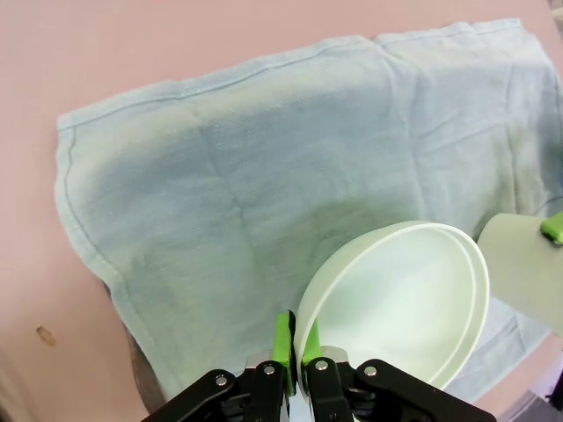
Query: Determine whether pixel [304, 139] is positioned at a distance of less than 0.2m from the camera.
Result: Yes.
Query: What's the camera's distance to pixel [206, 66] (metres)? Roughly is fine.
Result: It's roughly 0.15m from the lens.
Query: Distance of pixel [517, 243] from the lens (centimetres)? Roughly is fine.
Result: Depth: 18cm.
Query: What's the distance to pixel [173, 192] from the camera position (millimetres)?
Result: The depth is 146mm.
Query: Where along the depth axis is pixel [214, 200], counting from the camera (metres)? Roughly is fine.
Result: Depth: 0.16m.
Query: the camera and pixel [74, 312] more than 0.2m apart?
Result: No.
